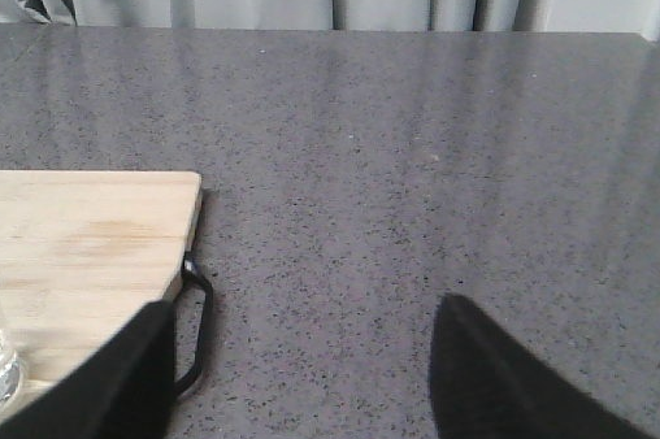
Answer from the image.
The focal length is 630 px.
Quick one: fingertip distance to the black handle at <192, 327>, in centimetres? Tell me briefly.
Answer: approx 24.7 centimetres
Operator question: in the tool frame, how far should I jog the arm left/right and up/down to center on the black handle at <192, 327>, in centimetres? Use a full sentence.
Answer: Move the gripper 6.3 centimetres to the left and 13.3 centimetres down.
